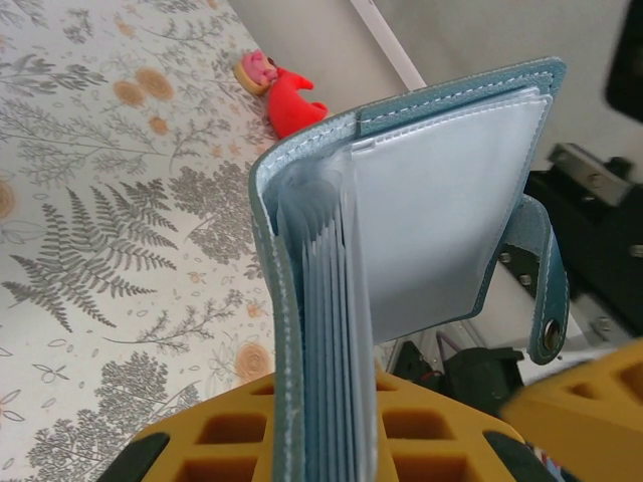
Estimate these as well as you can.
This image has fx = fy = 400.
What is the distance between the point at <427, 47> and the point at <174, 93>, measured point to point? Measure in millimeters.
418
Between the point at <408, 289> and the point at <174, 93>, which is at greater depth?
point at <174, 93>
Depth-wise, which is further back, the point at <427, 47> or the point at <230, 310>?
point at <427, 47>
Estimate, in the real 3D scene, the distance from the point at <414, 442> to the point at <562, 172>. Measure in millimeters.
164
